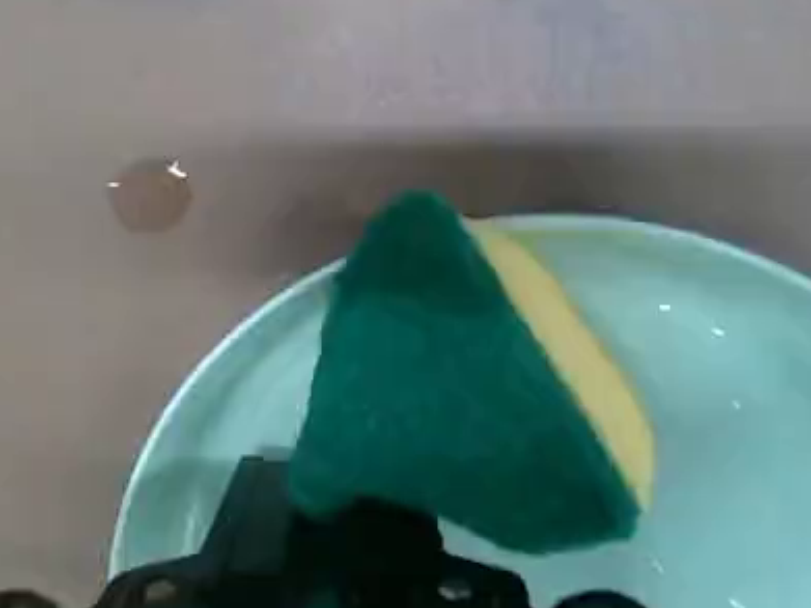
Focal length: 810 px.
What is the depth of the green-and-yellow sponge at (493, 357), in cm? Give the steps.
True span: about 5.1 cm
Opposite edges: (463, 529), (515, 239)
Span in pixels = sqrt((515 - 463)^2 + (529 - 239)^2) = 295 px
Depth = focal length * true span / span in pixels = 810 * 5.1 / 295 = 14.0 cm
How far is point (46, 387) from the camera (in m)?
0.187
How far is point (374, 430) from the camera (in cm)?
12.9
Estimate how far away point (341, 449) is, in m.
0.128
